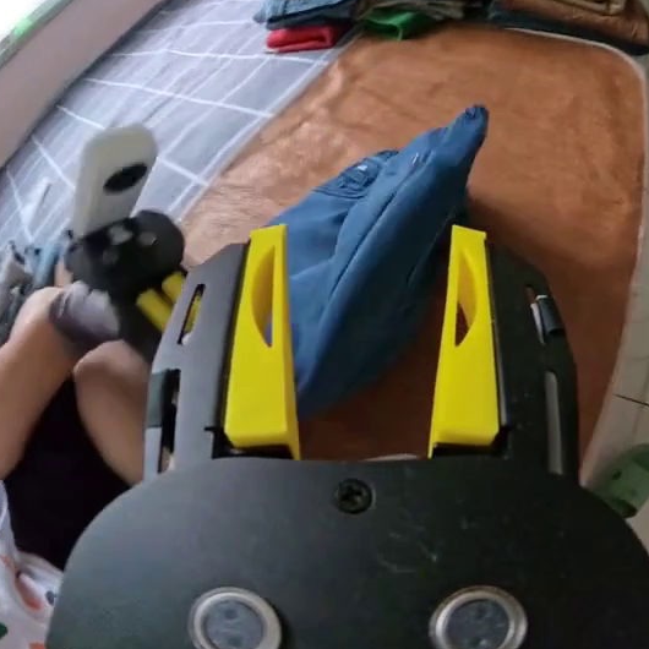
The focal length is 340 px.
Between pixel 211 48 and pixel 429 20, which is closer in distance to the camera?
pixel 429 20

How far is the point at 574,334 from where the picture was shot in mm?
318

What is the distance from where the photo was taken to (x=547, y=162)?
0.38 m

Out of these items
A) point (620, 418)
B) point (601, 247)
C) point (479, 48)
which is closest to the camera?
point (601, 247)

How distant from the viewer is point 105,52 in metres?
1.25

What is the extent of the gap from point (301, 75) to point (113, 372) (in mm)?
691

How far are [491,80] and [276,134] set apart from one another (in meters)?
0.43

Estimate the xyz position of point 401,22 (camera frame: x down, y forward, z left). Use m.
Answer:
(-0.637, 0.529, -0.146)

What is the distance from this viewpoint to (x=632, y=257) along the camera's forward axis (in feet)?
1.02

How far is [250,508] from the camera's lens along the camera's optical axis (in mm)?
53

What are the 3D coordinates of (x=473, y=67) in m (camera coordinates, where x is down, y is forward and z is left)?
(-0.477, 0.482, -0.277)

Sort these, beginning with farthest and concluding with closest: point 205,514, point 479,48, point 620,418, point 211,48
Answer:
point 211,48 > point 620,418 > point 479,48 > point 205,514

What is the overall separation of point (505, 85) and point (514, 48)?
14.2cm

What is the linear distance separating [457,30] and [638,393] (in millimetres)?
1028

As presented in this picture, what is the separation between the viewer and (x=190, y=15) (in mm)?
1084

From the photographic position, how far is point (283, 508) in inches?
2.09

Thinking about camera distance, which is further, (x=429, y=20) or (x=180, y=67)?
(x=180, y=67)

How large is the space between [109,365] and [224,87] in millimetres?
727

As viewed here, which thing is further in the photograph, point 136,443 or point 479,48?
point 479,48

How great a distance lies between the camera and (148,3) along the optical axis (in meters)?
1.22

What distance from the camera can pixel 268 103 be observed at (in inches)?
24.82

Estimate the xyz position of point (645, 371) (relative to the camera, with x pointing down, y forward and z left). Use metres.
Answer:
(0.190, 0.667, -0.828)

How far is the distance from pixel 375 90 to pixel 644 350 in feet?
3.15
